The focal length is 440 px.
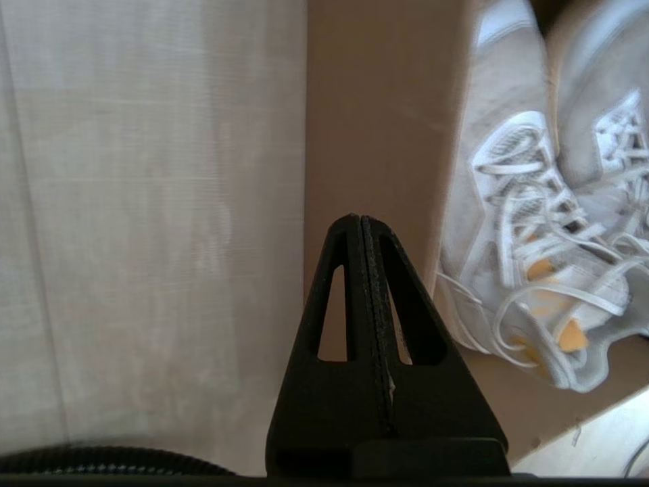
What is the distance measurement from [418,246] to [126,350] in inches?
7.58

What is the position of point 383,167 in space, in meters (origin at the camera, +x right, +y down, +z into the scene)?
(0.026, -0.033, 0.193)

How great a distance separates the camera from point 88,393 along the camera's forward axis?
10.35 inches

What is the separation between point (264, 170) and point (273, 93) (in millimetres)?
45

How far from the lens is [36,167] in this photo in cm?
20.7

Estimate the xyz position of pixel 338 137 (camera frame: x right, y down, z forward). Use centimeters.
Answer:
(0.7, -5.6, 23.2)

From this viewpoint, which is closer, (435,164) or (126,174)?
(435,164)

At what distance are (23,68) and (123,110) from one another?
4.3 cm

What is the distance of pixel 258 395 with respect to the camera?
1.076 ft

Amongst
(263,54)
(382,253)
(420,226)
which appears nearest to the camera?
(382,253)

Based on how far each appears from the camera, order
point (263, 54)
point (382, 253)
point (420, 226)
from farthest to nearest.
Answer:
point (263, 54) → point (420, 226) → point (382, 253)

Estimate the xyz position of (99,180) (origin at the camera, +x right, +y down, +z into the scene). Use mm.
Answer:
(-116, -32, 222)

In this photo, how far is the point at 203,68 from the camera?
22.7 cm

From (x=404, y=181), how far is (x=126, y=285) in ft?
0.56

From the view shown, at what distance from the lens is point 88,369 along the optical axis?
0.844 ft

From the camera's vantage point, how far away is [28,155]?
0.20 metres

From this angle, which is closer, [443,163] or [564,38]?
[443,163]

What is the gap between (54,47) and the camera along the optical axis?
193mm

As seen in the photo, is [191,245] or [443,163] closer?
[443,163]

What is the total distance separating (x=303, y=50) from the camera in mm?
249

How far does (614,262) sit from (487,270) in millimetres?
84

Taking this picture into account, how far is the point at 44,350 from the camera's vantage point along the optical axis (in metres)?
0.24

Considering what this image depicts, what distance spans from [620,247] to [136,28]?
0.32 metres
